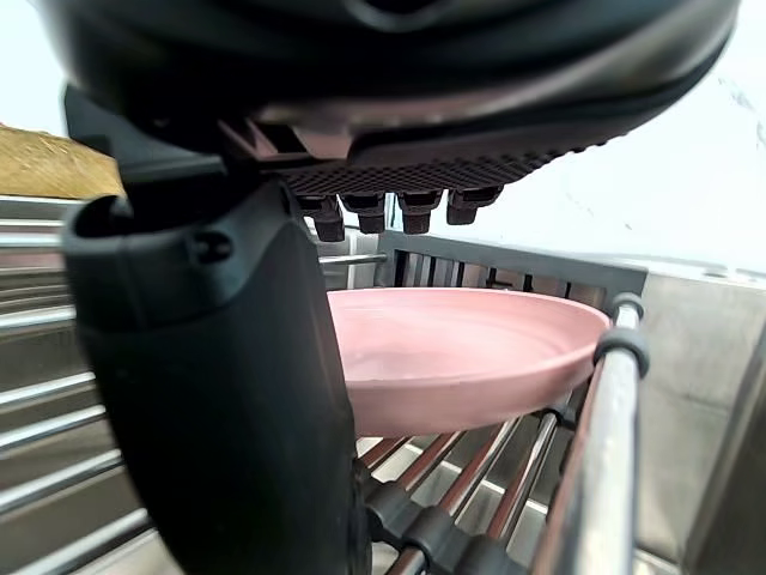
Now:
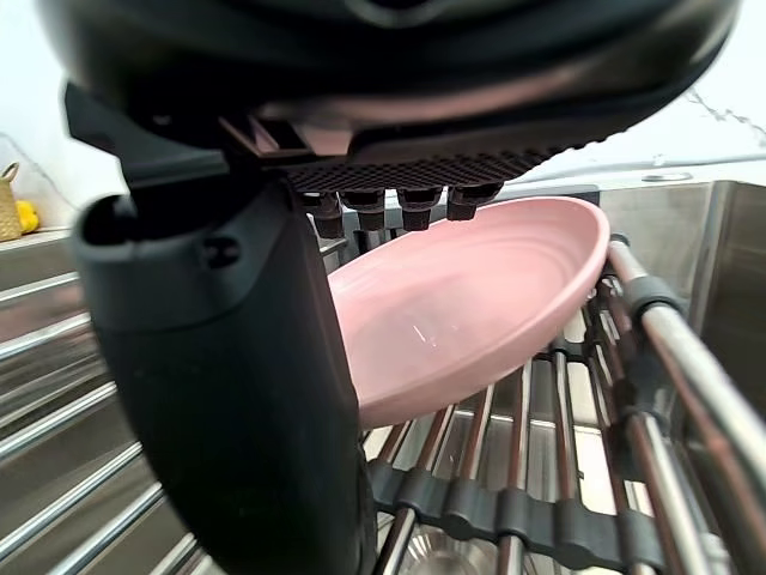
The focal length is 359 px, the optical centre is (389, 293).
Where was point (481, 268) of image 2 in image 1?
[503, 319]
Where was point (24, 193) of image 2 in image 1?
hidden
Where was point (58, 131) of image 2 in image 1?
hidden
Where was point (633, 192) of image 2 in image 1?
[686, 283]
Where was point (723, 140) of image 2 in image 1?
out of view
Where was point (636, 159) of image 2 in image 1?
[704, 257]
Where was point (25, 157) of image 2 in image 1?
hidden
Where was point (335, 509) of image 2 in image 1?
on the gripper
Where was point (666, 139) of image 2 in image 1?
[740, 243]
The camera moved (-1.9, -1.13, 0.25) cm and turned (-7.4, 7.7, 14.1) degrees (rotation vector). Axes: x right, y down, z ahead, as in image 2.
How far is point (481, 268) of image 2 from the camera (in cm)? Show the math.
Same point in image 1: (503, 319)
Lens distortion: small
With the camera's turn undone = (503, 319) rotated by (7.4, -7.7, -14.1) degrees = (450, 251)
Parallax in x = 450 - 481 = -31 px
Pixels from centre = 450 - 389 = 61 px
Depth = (focal length · move right - pixels from centre · move ahead) / parallax = (359 · (-1.9) - 61 · 0.25) / (-31) = (-682.1 - 15.25) / (-31) = -697.35 / (-31) = 22.5 cm
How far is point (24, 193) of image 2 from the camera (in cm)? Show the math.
Same point in image 1: hidden, so can't triangulate
Estimated depth ≈ 71.8 cm
